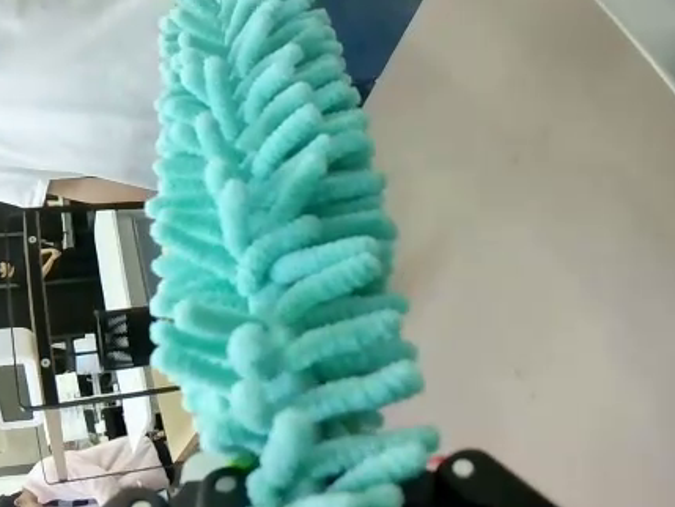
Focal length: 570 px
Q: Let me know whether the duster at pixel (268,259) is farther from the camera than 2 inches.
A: Yes.
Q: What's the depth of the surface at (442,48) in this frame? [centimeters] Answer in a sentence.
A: The surface at (442,48) is at a depth of 47 centimeters.
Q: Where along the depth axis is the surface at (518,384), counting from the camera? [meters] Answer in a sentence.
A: Relative to the camera, the surface at (518,384) sits at a depth of 0.43 meters.
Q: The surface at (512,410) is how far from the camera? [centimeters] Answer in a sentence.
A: The camera is separated from the surface at (512,410) by 43 centimeters.
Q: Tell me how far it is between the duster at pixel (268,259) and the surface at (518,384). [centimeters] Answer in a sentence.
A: The real-world distance between the duster at pixel (268,259) and the surface at (518,384) is approximately 37 centimeters.
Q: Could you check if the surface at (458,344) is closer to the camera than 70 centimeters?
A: Yes.
